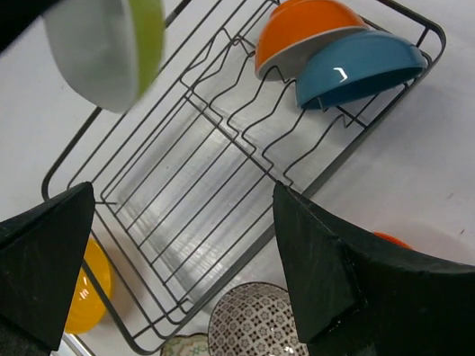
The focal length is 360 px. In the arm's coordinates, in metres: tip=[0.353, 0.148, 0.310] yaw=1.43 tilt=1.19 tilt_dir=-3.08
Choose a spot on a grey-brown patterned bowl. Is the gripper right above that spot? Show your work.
Grey-brown patterned bowl: pixel (252, 324)
Where the gripper would land: (305, 225)
Gap right in the image ≈ -0.065 m
Gap up in the image ≈ -0.110 m
Image right, in the arm's axes = (cos(yaw), sin(yaw)) = (cos(1.43), sin(1.43)) = (0.140, 0.990)
Image up, in the arm's axes = (-sin(yaw), cos(yaw)) = (-0.990, 0.140)
Move = gap right × image right + gap up × image up = -0.065 × (0.140, 0.990) + (-0.110) × (-0.990, 0.140) = (0.100, -0.080) m
Target = tip + move = (0.353, 0.148) + (0.100, -0.080) = (0.453, 0.068) m
Length of the move = √(0.100² + (-0.080)²) = 0.128 m
Lined up (within 0.02 m)? 0.128 ≥ 0.02, so no
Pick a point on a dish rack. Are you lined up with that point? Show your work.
Dish rack: pixel (182, 168)
Where the gripper would land: (305, 225)
Gap right in the image ≈ -0.158 m
Gap up in the image ≈ 0.079 m
Image right, in the arm's axes = (cos(yaw), sin(yaw)) = (cos(1.43), sin(1.43)) = (0.140, 0.990)
Image up, in the arm's axes = (-sin(yaw), cos(yaw)) = (-0.990, 0.140)
Move = gap right × image right + gap up × image up = -0.158 × (0.140, 0.990) + 0.079 × (-0.990, 0.140) = (-0.100, -0.145) m
Target = tip + move = (0.353, 0.148) + (-0.100, -0.145) = (0.253, 0.003) m
Length of the move = √((-0.100)² + (-0.145)²) = 0.176 m
Lined up (within 0.02 m)? 0.176 ≥ 0.02, so no
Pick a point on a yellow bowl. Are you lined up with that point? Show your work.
Yellow bowl: pixel (88, 307)
Where the gripper would land: (305, 225)
Gap right in the image ≈ -0.289 m
Gap up in the image ≈ -0.107 m
Image right, in the arm's axes = (cos(yaw), sin(yaw)) = (cos(1.43), sin(1.43)) = (0.140, 0.990)
Image up, in the arm's axes = (-sin(yaw), cos(yaw)) = (-0.990, 0.140)
Move = gap right × image right + gap up × image up = -0.289 × (0.140, 0.990) + (-0.107) × (-0.990, 0.140) = (0.065, -0.301) m
Target = tip + move = (0.353, 0.148) + (0.065, -0.301) = (0.418, -0.153) m
Length of the move = √(0.065² + (-0.301)²) = 0.308 m
Lined up (within 0.02 m)? 0.308 ≥ 0.02, so no
